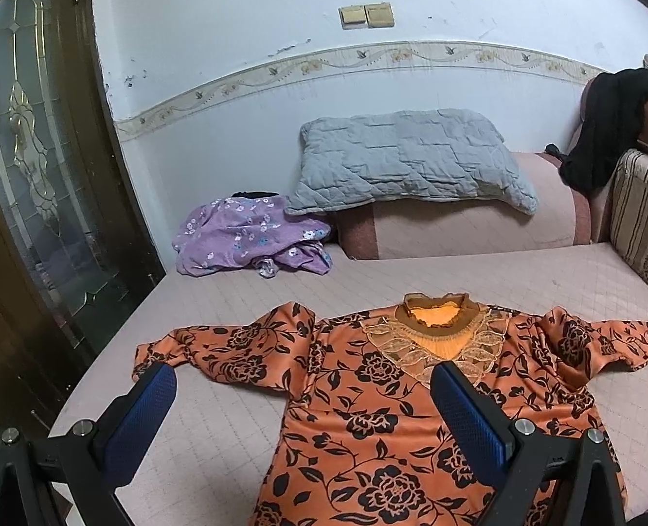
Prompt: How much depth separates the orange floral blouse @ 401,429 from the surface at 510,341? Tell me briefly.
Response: 9.6 cm farther.

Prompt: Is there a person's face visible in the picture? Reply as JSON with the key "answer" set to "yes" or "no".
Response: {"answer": "no"}

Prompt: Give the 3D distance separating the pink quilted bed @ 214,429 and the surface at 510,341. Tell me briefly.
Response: roughly 48.2 cm

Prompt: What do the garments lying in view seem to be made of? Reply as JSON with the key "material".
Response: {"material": "fabric"}

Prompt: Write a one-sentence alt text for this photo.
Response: Two black gripper jaws with blue pads reach toward clothing laid on a pale quilted surface, with cushions and a patterned glass panel behind.

